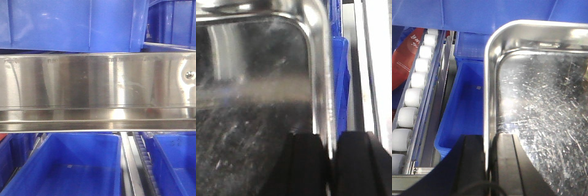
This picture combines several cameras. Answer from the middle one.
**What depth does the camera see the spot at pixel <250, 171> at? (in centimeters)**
roughly 19.3 cm

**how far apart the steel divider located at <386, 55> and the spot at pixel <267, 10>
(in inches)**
roughly 5.3 in

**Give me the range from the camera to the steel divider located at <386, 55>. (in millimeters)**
roughly 284 mm

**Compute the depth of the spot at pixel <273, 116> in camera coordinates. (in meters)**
roughly 0.193 m

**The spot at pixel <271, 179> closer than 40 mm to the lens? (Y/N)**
N

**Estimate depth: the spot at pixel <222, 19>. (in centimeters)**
roughly 20.9 cm

